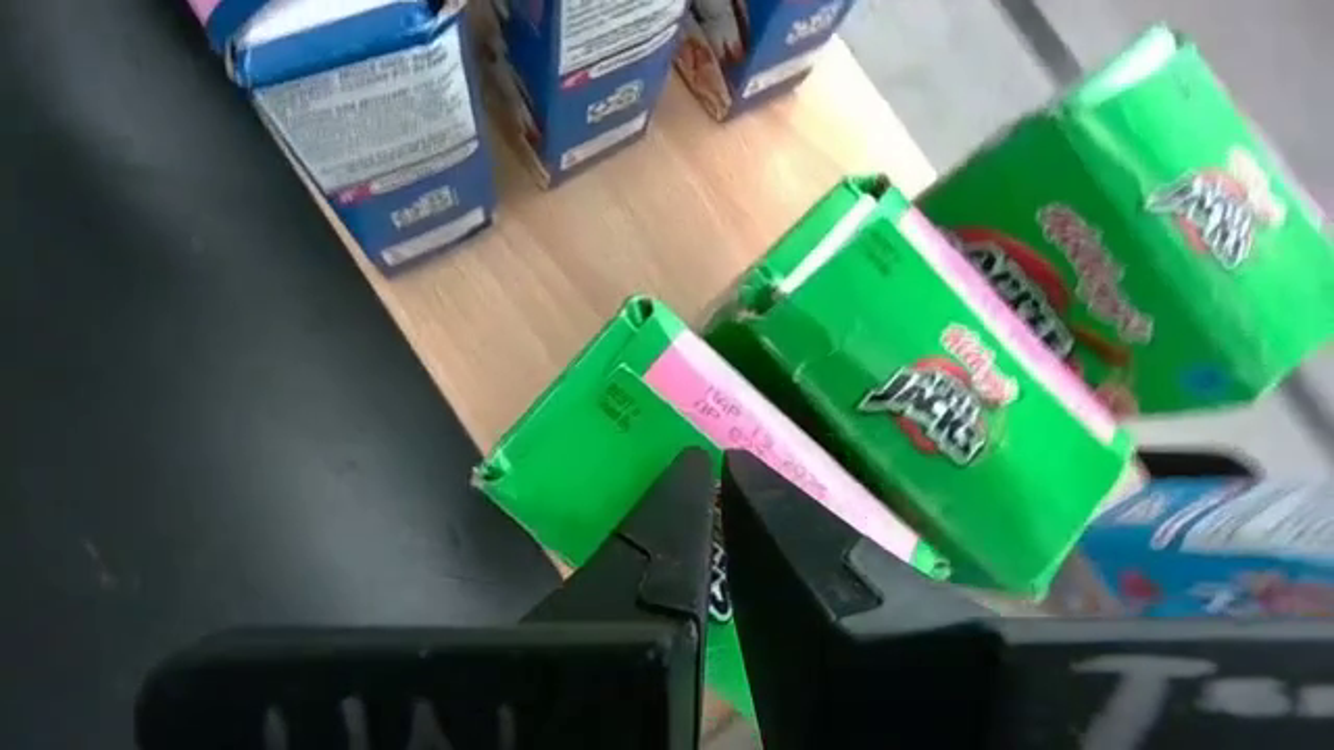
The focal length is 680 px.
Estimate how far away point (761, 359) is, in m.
0.117
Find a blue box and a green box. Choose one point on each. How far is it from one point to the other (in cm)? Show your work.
Blue box: at (355, 65), depth ≈ 11.4 cm
Green box: at (1132, 217), depth ≈ 13.4 cm
Gap across the image ≈ 14.7 cm
Depth gap = 13.4 − 11.4 = 2.0 cm
Total distance = √(gap across the image² + depth gap²) = √(14.7² + 2.0²) = 14.8 cm
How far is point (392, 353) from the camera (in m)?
0.262
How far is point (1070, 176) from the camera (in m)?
0.139
